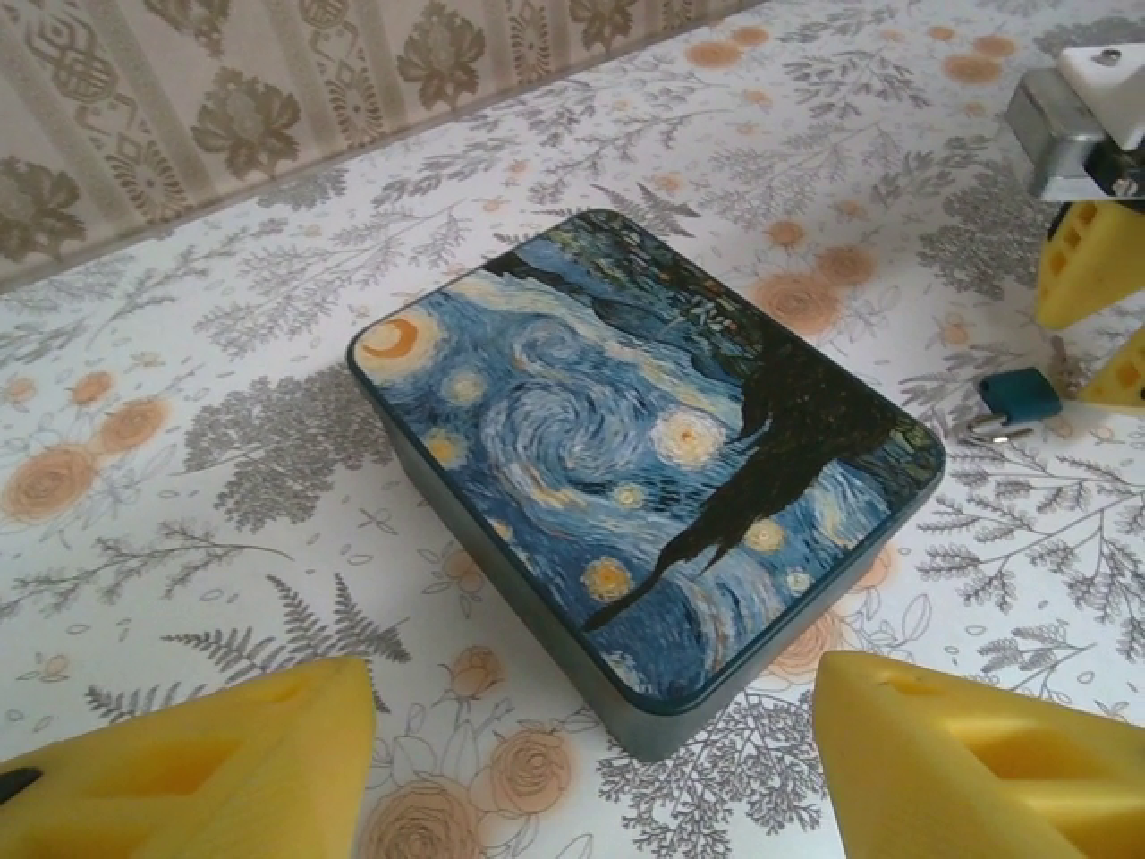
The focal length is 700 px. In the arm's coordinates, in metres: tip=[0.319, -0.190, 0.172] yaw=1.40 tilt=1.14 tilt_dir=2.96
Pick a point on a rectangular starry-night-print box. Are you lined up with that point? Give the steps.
Rectangular starry-night-print box: at (627, 448)
Spot straight below the gripper: below the picture
Error right in the picture ≈ 0.016 m
Error up in the picture ≈ 0.104 m
Picture right, in the arm's axes = (cos(yaw), sin(yaw)) = (cos(1.40), sin(1.40)) = (0.170, 0.985)
Picture up, in the arm's axes = (-sin(yaw), cos(yaw)) = (-0.985, 0.170)
Move = error right · picture right + error up · picture up = 0.016 · (0.170, 0.985) + 0.104 · (-0.985, 0.170) = (-0.100, 0.033) m
New position = tip + move = (0.319, -0.190) + (-0.100, 0.033) = (0.219, -0.157) m
Distance to move = √((-0.100)² + 0.033²) = 0.105 m
Lined up (within 0.02 m)? 0.105 ≥ 0.02, so no
